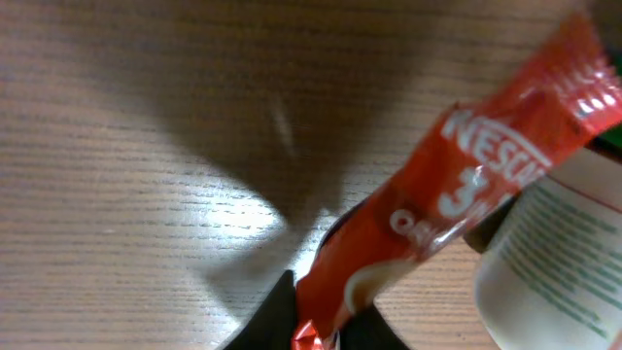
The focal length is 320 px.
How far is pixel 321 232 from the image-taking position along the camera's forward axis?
4.37 inches

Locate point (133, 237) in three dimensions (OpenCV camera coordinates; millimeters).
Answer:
(-60, 21, 105)

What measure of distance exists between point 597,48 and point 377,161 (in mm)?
68

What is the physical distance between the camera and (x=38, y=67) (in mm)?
78

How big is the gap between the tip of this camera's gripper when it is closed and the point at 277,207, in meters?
0.027

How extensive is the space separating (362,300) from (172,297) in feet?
0.272

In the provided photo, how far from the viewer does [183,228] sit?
10.5 cm

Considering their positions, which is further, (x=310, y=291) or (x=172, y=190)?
(x=172, y=190)

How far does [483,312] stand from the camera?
94 millimetres

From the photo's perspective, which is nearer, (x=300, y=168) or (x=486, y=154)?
(x=486, y=154)

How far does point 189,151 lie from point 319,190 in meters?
0.041

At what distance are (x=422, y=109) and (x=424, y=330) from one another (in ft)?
0.346

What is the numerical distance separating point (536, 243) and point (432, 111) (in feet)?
0.146

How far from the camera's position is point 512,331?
0.084 metres

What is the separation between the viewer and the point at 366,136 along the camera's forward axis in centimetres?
9.5

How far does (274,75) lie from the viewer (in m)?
0.084

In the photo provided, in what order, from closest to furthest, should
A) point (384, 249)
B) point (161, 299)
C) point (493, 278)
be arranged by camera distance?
1. point (384, 249)
2. point (493, 278)
3. point (161, 299)

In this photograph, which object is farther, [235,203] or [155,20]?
[235,203]

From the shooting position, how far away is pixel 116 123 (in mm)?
86

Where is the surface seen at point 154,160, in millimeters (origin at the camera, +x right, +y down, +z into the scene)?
(-47, -4, 92)

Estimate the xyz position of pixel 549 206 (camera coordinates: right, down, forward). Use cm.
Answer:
(6.0, 0.8, 7.9)

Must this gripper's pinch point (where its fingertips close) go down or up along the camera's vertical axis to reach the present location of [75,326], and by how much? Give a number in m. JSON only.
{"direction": "down", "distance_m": 0.025}

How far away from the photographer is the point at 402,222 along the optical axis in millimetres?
71

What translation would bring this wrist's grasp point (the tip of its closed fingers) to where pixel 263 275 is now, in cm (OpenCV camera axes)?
(-1.8, 0.4, 2.3)

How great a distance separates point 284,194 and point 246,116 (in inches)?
1.11

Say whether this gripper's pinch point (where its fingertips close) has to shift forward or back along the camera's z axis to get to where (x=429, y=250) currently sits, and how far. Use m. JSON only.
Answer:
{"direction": "back", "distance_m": 0.022}

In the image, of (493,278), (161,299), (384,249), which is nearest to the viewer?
(384,249)
